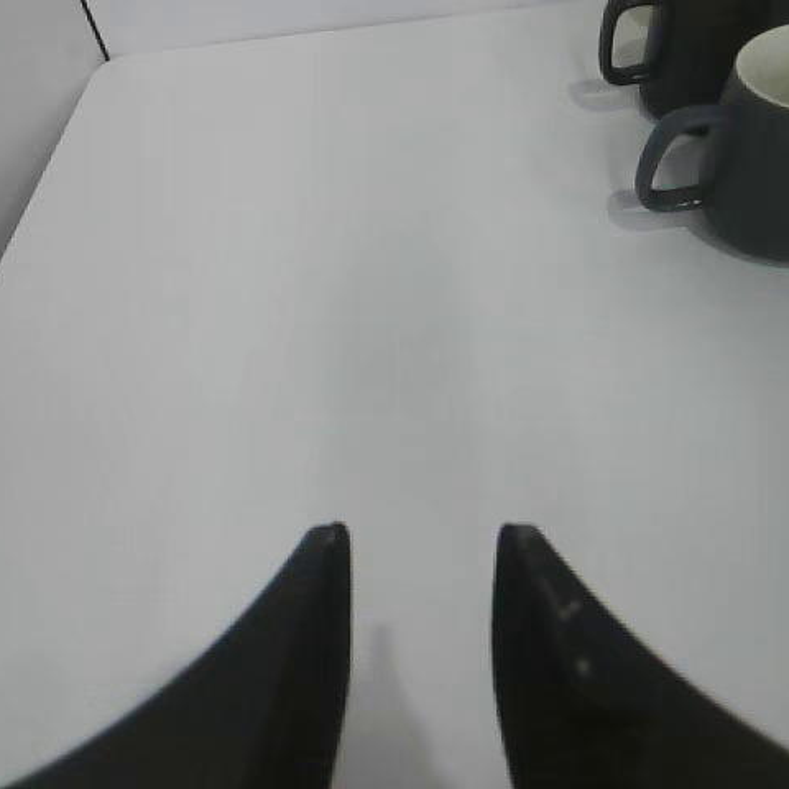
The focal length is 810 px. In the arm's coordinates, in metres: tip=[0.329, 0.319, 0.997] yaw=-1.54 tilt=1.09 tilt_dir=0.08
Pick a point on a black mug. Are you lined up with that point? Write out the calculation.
Black mug: pixel (679, 46)
Where the gripper would land, going straight down: below the picture
Offset right in the picture: about 0.136 m
Offset up in the picture: about 0.375 m
Picture right, in the arm's axes = (cos(yaw), sin(yaw)) = (cos(-1.54), sin(-1.54)) = (0.031, -1.000)
Picture up, in the arm's axes = (-sin(yaw), cos(yaw)) = (1.000, 0.031)
Move = offset right * picture right + offset up * picture up = 0.136 * (0.031, -1.000) + 0.375 * (1.000, 0.031) = (0.379, -0.124) m
Target = tip + move = (0.329, 0.319) + (0.379, -0.124) = (0.708, 0.195) m
Distance to move = sqrt(0.379^2 + (-0.124)^2) = 0.399 m
Lined up (within 0.02 m)? 0.399 >= 0.02, so no
